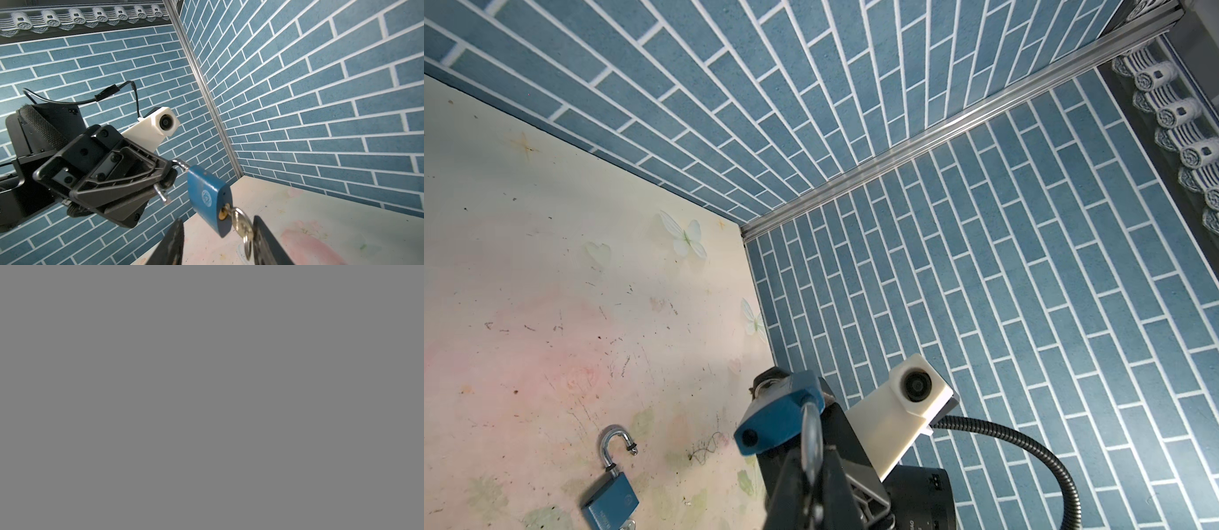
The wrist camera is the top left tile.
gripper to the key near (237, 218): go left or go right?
right
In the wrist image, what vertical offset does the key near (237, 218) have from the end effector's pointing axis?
0.009 m up
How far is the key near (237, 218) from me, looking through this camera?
about 0.088 m
